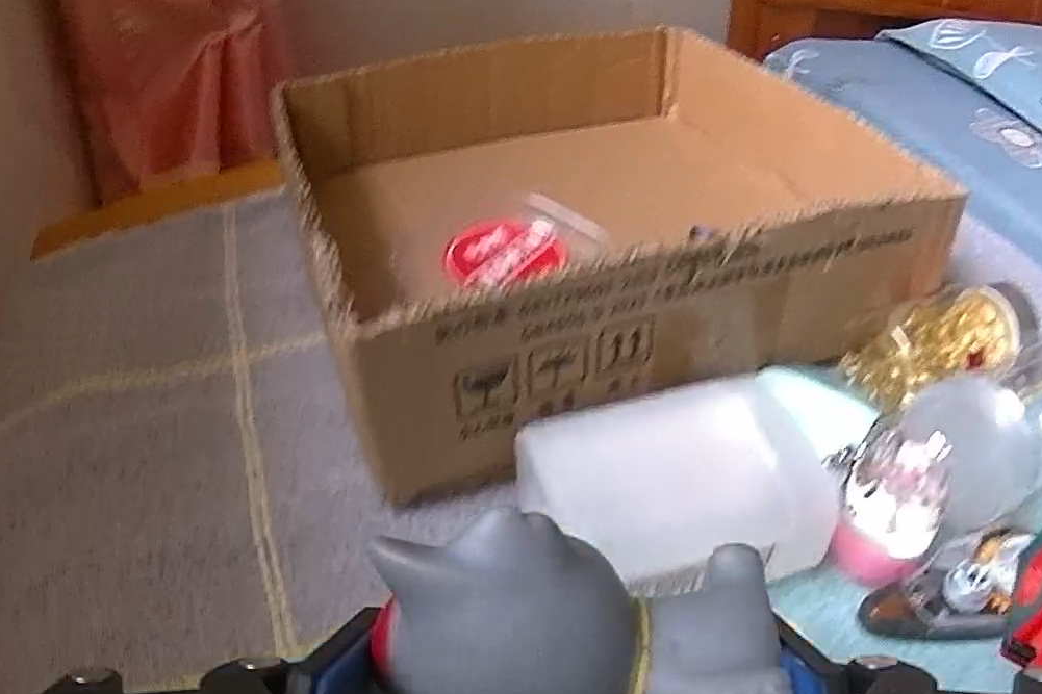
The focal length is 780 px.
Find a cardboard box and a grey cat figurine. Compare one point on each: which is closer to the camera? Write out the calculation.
Cardboard box: at (767, 227), depth ≈ 24.2 cm
Grey cat figurine: at (513, 649), depth ≈ 11.8 cm
Comparison: 11.8 < 24.2
Closer to the camera: grey cat figurine
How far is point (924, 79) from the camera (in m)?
0.923
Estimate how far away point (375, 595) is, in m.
0.235
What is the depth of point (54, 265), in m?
0.360
